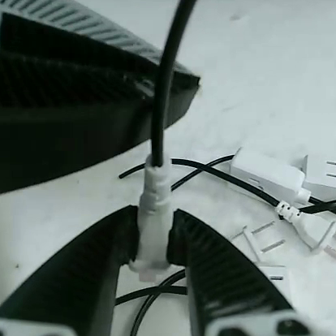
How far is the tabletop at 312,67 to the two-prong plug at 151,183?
distance from the tabletop at 312,67 to the two-prong plug at 151,183 is roughly 12.6 inches
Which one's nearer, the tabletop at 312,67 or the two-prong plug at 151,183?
The tabletop at 312,67 and the two-prong plug at 151,183 differ in depth, and the closer of them is the two-prong plug.
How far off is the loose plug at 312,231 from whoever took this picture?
The scene depth at the loose plug at 312,231 is 9.8 inches.
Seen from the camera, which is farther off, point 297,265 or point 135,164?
Checking point 297,265 against point 135,164, the farther from the camera turns out to be point 135,164.
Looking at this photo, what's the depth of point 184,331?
The picture puts point 184,331 at a depth of 8.6 inches.
